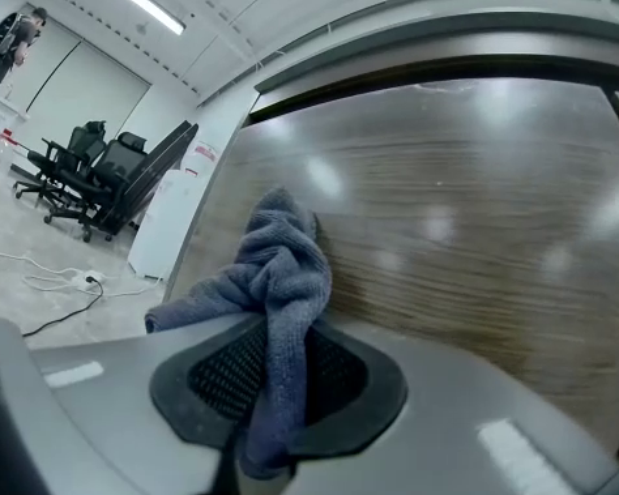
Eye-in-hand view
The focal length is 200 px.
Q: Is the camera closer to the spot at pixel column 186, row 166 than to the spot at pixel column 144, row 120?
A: Yes
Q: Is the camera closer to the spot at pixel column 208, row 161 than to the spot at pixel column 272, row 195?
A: No
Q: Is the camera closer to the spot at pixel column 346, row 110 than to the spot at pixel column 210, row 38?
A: Yes
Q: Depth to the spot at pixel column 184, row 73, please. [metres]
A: Around 2.08 metres
